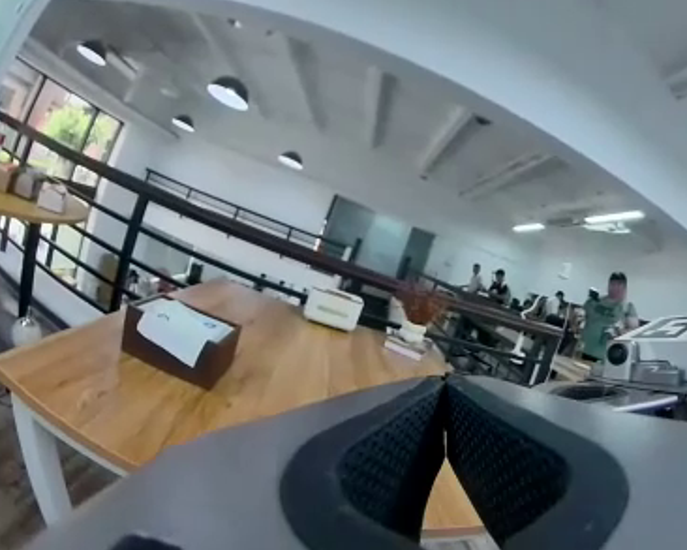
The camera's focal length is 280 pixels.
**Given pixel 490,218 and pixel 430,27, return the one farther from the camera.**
pixel 490,218

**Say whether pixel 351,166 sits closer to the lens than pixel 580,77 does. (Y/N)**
N.

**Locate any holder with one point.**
211,365

